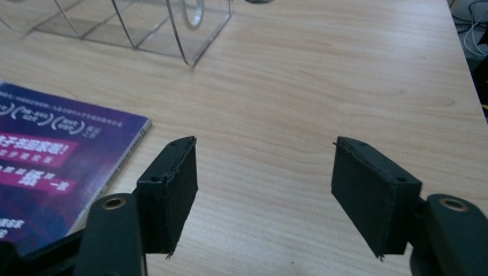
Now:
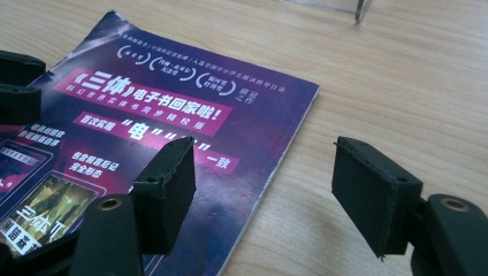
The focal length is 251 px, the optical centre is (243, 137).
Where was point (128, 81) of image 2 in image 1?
out of view
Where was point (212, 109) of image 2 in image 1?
[61, 146]
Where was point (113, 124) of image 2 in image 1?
out of view
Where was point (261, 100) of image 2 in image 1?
[102, 134]
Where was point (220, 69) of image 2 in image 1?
[74, 112]
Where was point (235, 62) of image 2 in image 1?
[86, 106]
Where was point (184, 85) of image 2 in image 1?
[41, 129]
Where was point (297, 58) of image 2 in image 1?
[143, 97]
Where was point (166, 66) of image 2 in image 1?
[27, 113]
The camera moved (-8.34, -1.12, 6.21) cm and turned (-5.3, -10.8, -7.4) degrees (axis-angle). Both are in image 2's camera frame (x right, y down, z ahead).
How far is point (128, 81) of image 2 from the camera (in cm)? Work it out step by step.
In image 1: out of view, so can't triangulate
Depth ≈ 17.9 cm
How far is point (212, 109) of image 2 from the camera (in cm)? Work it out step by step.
In image 1: (61, 146)
Lens distortion: small
Corrected for the turn = (61, 146) rotated by (5.3, 10.8, 7.4) degrees = (126, 105)
Disparity in x = 126 − 212 = -86 px
Pixels from centre = 126 − 243 = -117 px
Depth = (focal length × move right − pixels from centre × move ahead) / disparity = (251 × (-8.34) − (-117) × 6.21) / (-86) = (-2093.34 − (-726.57)) / (-86) = -1366.77 / (-86) = 15.9 cm
